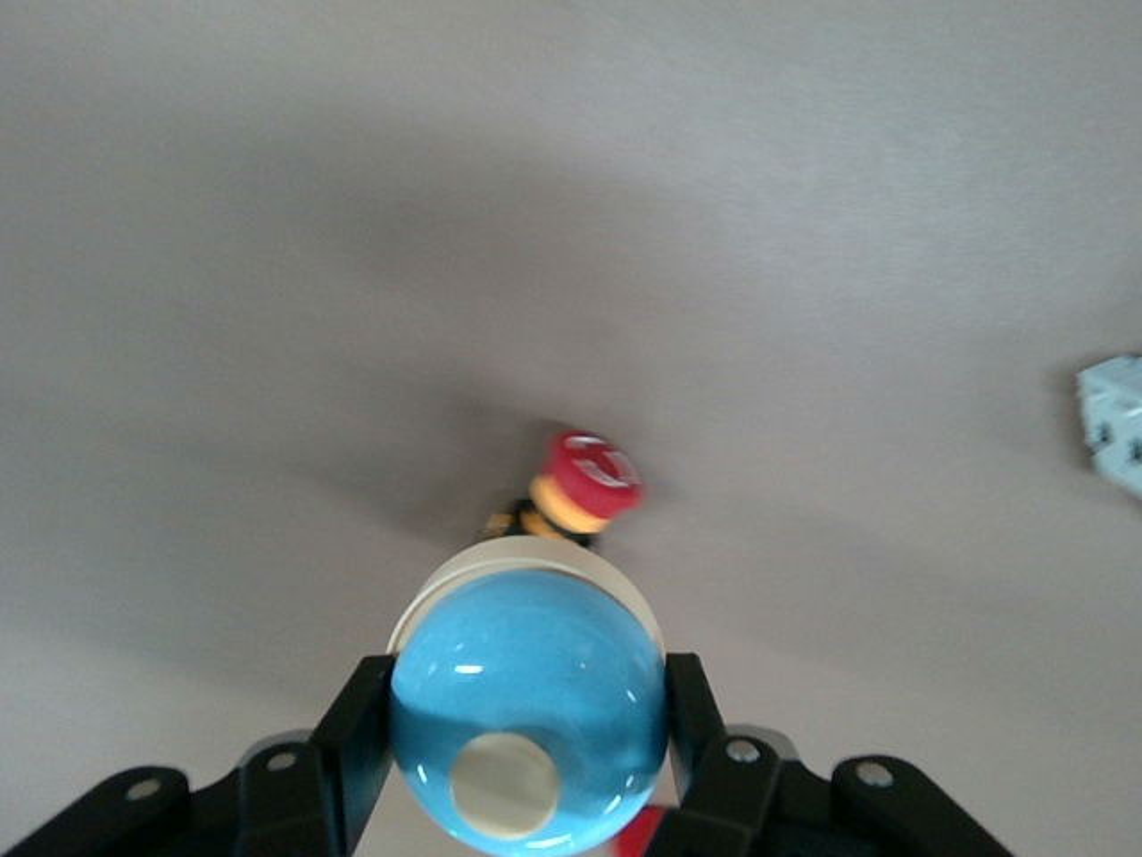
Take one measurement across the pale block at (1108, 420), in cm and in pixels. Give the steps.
Physical size ≈ 4.4 cm
Edge pixels: (1108, 359), (1108, 481)
Size in the image = 481 - 359 = 122 px
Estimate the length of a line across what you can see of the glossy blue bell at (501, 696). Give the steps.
Physical size ≈ 5.4 cm
Edge pixels: (391, 696), (666, 696)
Size in the image = 666 - 391 = 275 px
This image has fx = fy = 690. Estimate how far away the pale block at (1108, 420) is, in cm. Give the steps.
Distance = focal length × physical size / size in the image = 690 × 4.4 / 122 = 24.9 cm
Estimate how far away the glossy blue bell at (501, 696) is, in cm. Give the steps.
Distance = focal length × physical size / size in the image = 690 × 5.4 / 275 = 13.5 cm
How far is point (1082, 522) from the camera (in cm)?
26.7
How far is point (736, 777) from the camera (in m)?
0.10
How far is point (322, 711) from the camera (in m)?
0.33
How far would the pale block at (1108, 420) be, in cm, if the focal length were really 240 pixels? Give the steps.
Distance = focal length × physical size / size in the image = 240 × 4.4 / 122 = 8.7 cm
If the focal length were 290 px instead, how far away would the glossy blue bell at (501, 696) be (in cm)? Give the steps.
Distance = focal length × physical size / size in the image = 290 × 5.4 / 275 = 5.7 cm
